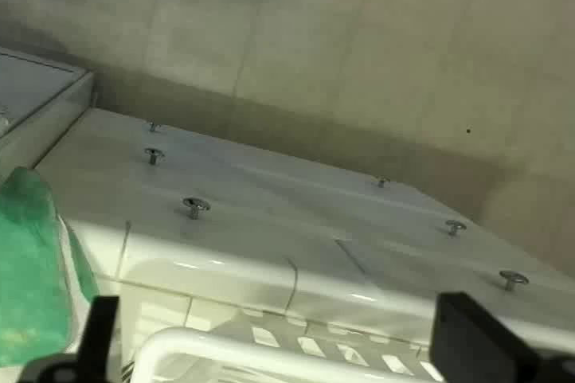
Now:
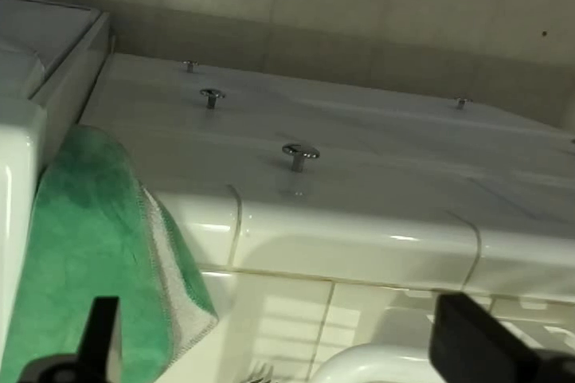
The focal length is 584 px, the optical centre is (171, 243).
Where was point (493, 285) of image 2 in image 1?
[306, 312]
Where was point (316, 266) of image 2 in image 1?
[178, 284]
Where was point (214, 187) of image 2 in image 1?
[114, 221]
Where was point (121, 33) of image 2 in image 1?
[103, 91]
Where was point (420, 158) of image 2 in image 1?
[304, 220]
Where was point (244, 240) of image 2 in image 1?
[127, 259]
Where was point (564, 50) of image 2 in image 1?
[485, 147]
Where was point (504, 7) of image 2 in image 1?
[435, 105]
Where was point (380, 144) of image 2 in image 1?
[278, 207]
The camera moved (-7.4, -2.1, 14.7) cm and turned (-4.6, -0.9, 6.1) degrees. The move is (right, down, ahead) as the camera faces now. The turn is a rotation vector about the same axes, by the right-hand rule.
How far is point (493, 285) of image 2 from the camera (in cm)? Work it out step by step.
Match in image 1: (306, 312)
Lens distortion: small
With the camera's turn undone = (306, 312) rotated by (4.6, 0.9, -6.1) degrees = (319, 250)
Disparity in x = 319 - 493 = -174 px
Pixels from centre = 319 - 171 = 148 px
Depth = (focal length * move right - pixels from centre * move ahead) / disparity = (584 * (-7.4) - 148 * 14.7) / (-174) = (-4321.6 - 2175.6) / (-174) = -6497.2 / (-174) = 37.3 cm
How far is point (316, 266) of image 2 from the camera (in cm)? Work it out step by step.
Match in image 1: (178, 284)
Lens distortion: small
With the camera's turn undone = (178, 284) rotated by (4.6, 0.9, -6.1) degrees = (189, 236)
Disparity in x = 189 - 316 = -127 px
Pixels from centre = 189 - 171 = 18 px
Depth = (focal length * move right - pixels from centre * move ahead) / disparity = (584 * (-7.4) - 18 * 14.7) / (-127) = (-4321.6 - 264.6) / (-127) = -4586.2 / (-127) = 36.1 cm
